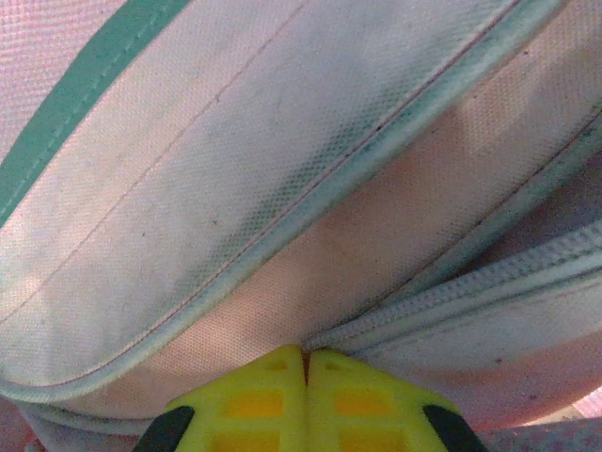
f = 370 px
How much distance lies between pixel (404,397) and the student bag at (236,169), point to point? Roughly is fine. Answer in a sentence. Answer: The distance separating pixel (404,397) and the student bag at (236,169) is roughly 6 cm.
What distance separates pixel (392,341) from the camera? Roughly is fine. Answer in a sentence. Answer: Pixel (392,341) has a depth from the camera of 8 cm.
Depth reading at pixel (59,357)? Roughly is fine. Answer in a sentence. Answer: In camera coordinates, pixel (59,357) has a depth of 10 cm.
What is the distance between pixel (59,357) and pixel (189,376), measured point to point? Roughly is fine. Answer in a sentence. Answer: The segment joining pixel (59,357) and pixel (189,376) has a length of 4 cm.
If you stretched a string from pixel (541,371) straight to pixel (392,341), how long would it be? Roughly is fine. Answer in a sentence. Answer: A straight line from pixel (541,371) to pixel (392,341) would be 3 cm long.
Report the depth value at pixel (541,371). Roughly is fine. Answer in a sentence. Answer: In camera coordinates, pixel (541,371) has a depth of 8 cm.
Let me know the depth of pixel (532,328). Roughly is fine. Answer in a sentence. Answer: The camera sees pixel (532,328) at a depth of 7 cm.
